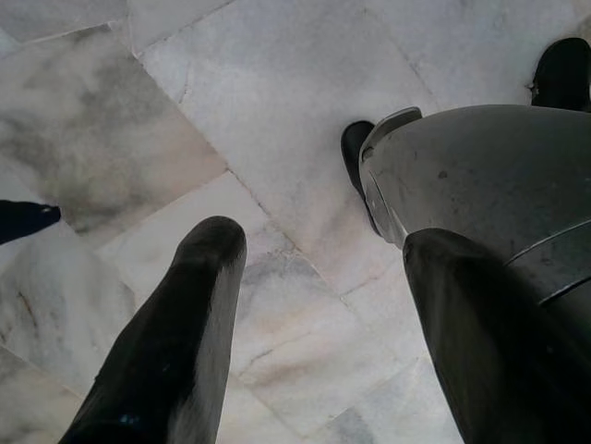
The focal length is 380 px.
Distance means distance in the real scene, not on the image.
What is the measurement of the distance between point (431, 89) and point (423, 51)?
0.180 ft

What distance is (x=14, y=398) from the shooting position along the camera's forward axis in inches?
31.48

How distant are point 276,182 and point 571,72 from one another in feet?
1.47

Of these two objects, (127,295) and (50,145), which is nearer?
(50,145)

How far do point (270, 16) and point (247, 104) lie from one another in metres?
0.13

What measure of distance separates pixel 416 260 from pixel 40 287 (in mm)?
805

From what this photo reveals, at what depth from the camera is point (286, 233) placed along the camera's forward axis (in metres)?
0.63

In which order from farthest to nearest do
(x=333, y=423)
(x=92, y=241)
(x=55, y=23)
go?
1. (x=333, y=423)
2. (x=92, y=241)
3. (x=55, y=23)

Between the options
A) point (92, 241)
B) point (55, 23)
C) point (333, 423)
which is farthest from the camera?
point (333, 423)

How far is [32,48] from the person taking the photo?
577 millimetres

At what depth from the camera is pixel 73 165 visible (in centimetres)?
62.6

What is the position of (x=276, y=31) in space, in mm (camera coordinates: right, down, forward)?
(-37, -279, 547)

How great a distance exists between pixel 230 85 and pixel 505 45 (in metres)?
0.40

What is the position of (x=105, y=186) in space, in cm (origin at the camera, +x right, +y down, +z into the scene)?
(-33.0, -6.3, 63.1)

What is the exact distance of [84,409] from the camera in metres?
0.06

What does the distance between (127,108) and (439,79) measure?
479 millimetres

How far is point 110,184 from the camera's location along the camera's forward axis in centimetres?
63.0

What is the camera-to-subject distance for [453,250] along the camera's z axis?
0.08 m

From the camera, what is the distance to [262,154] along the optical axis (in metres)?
0.60

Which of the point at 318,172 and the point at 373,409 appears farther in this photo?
the point at 373,409

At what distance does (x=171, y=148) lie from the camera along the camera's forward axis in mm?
605

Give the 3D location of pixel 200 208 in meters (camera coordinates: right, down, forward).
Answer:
(-0.168, -0.025, 0.630)

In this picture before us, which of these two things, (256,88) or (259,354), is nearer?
(256,88)
